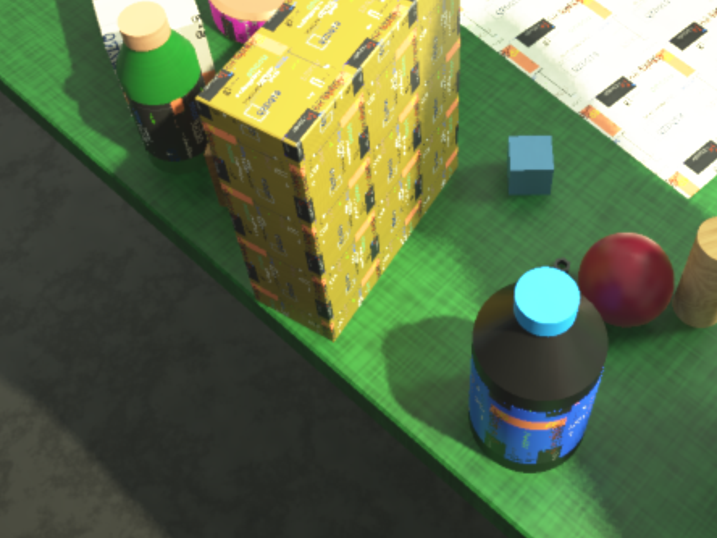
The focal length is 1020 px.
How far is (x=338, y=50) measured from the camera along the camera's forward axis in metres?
0.50

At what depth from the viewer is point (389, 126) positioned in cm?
55.7

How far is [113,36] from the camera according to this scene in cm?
68.1

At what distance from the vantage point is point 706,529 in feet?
1.85

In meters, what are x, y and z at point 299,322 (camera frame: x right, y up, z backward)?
(-0.037, -0.033, -0.643)

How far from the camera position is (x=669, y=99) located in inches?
28.24

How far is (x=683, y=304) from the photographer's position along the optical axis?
61.5 centimetres

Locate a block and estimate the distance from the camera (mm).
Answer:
(530, 165), 661 mm

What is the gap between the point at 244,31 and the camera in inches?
29.66

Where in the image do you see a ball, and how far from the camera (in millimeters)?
(627, 278), 585 millimeters

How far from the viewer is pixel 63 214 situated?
5.688 feet
